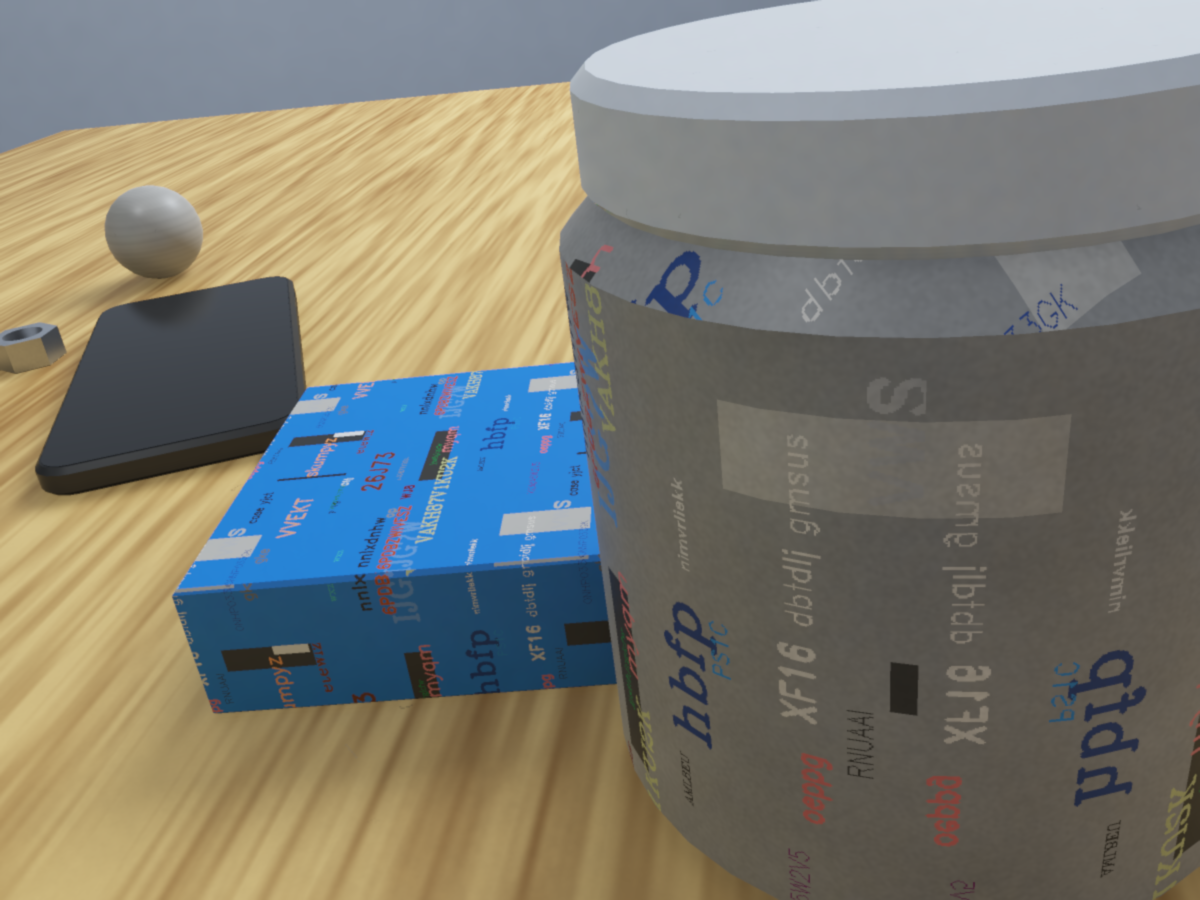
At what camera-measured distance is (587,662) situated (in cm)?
18.1

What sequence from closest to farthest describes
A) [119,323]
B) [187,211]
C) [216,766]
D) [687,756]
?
1. [687,756]
2. [216,766]
3. [119,323]
4. [187,211]

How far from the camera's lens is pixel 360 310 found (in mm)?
379

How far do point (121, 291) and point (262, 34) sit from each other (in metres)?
2.76

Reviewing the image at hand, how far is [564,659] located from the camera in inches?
7.11

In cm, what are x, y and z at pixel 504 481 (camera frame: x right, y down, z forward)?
(-1.7, 0.6, 19.7)

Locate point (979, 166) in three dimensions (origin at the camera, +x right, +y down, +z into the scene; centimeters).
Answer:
(3.1, -2.3, 8.9)

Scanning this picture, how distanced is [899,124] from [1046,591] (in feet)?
0.15

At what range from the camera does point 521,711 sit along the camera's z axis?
0.18 m

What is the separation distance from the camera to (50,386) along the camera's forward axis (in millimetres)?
346

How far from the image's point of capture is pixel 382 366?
0.33 metres

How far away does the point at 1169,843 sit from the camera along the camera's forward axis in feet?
0.41

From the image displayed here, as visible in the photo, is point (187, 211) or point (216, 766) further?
point (187, 211)

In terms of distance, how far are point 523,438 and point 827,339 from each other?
4.79 inches

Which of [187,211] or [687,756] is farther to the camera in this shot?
[187,211]

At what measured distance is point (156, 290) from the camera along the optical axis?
0.43 m

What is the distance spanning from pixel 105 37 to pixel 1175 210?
10.212ft
